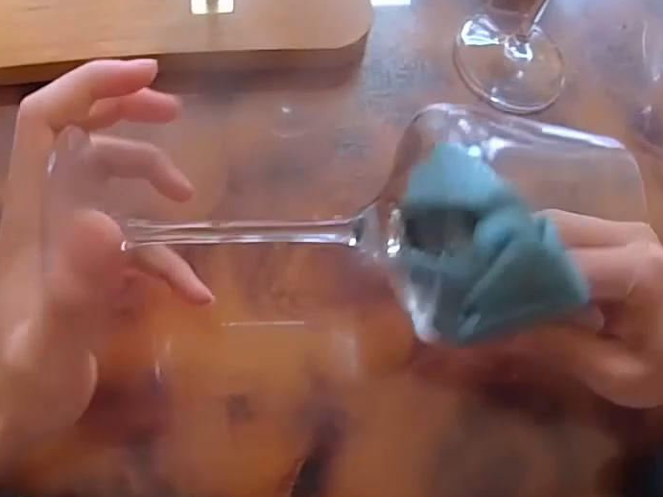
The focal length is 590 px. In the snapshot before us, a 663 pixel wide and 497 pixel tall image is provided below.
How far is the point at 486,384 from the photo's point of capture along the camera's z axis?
29.6 cm

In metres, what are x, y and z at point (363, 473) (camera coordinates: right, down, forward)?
(0.018, 0.112, 0.281)

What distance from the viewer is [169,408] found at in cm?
28.5

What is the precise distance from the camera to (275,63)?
1.113ft

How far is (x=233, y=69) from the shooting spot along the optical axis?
1.095 ft

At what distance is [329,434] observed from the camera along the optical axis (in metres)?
0.29

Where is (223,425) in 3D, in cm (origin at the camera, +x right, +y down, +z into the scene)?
(-5.2, 9.0, 28.5)

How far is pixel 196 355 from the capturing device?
0.29 meters

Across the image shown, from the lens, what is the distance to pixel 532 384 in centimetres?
30.0

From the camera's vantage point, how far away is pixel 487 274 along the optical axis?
0.609 ft

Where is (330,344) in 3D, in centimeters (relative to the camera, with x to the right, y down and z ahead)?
(0.0, 4.9, 29.9)

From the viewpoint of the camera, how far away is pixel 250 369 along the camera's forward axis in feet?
0.97
